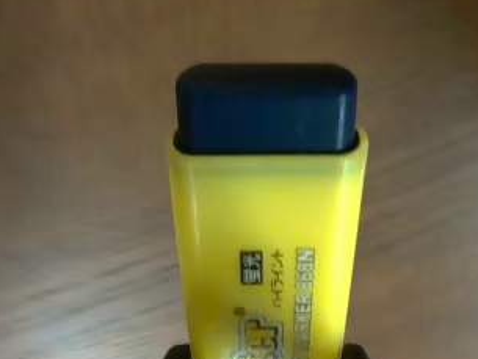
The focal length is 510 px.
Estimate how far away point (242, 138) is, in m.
0.063
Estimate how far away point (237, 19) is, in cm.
15.2
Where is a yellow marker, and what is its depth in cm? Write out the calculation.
Pixel: (264, 204)
Edge pixels: (181, 268), (351, 268)
Span in pixels = 351 - 181 = 170 px
True span ≈ 2.4 cm
Distance from the camera = focal length · true span / span in pixels = 510 · 2.4 / 170 = 7.2 cm
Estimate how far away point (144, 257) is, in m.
0.185
